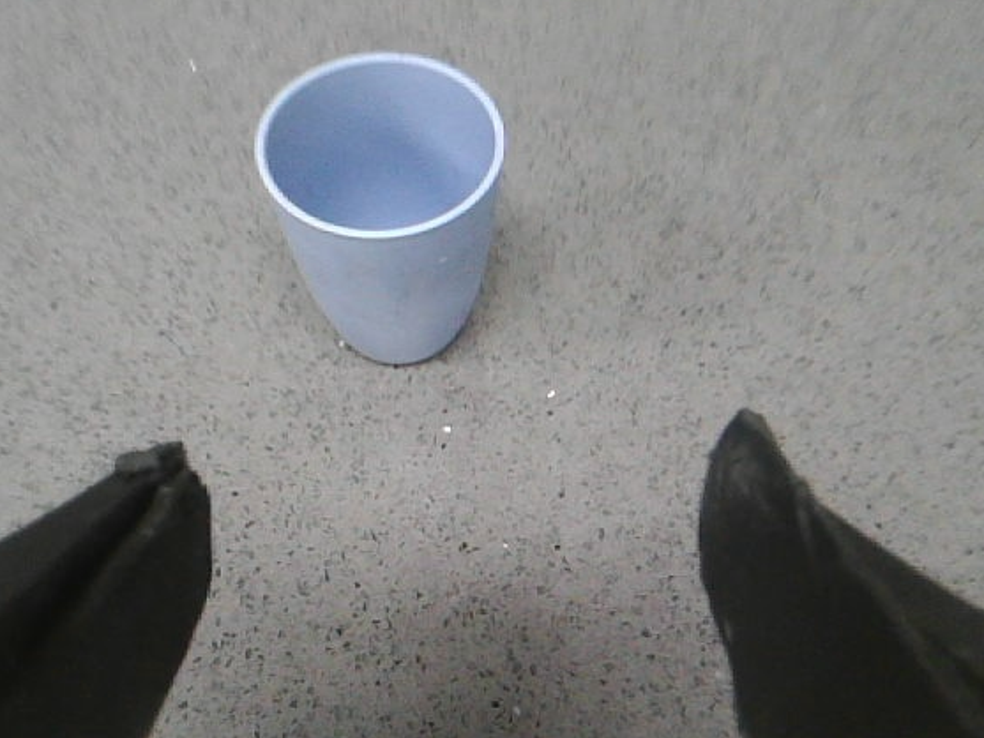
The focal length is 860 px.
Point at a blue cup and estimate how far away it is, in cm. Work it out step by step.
Pixel: (378, 147)
Edge pixels: (345, 59), (457, 334)
Span in the image = sqrt((457 - 345)**2 + (334 - 59)**2) = 297 px
Actual span ~ 10.9 cm
Depth = focal length * actual span / span in the image = 860 * 10.9 / 297 = 31.6 cm
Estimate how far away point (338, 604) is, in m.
0.301
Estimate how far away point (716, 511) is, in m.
0.110
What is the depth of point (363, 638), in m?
0.295
